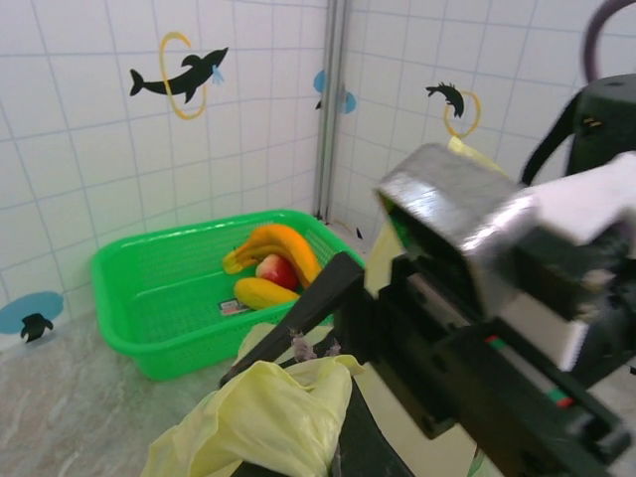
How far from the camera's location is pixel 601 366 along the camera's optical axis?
0.15m

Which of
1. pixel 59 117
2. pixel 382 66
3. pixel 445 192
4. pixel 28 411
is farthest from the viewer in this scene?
pixel 382 66

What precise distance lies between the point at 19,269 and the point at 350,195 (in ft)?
2.14

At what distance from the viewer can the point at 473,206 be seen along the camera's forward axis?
97 mm

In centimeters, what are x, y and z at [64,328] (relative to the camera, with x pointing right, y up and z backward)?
(-38.9, -13.5, -59.3)

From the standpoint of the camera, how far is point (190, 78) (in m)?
0.61

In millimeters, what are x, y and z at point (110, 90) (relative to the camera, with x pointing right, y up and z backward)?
(-285, 207, -534)

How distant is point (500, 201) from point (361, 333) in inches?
4.26

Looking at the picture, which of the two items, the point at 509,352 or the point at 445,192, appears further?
the point at 509,352

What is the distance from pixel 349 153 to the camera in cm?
89.4

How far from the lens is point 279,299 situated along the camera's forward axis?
23.22 inches

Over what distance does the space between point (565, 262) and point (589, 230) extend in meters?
0.01

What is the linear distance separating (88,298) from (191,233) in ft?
0.63

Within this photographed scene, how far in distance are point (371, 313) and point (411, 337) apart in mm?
23

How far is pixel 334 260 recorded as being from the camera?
17.5 centimetres

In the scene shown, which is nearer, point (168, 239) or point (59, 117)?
point (59, 117)

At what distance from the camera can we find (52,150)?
1.667 feet

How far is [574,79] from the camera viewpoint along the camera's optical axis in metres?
0.57

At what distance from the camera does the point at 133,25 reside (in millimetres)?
525

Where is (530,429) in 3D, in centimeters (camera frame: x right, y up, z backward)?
(6.2, -5.5, -11.2)

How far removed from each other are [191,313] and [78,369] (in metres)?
0.17

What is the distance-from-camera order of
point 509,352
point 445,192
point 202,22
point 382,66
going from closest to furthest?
point 445,192 → point 509,352 → point 202,22 → point 382,66

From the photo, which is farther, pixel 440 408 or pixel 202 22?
pixel 202 22
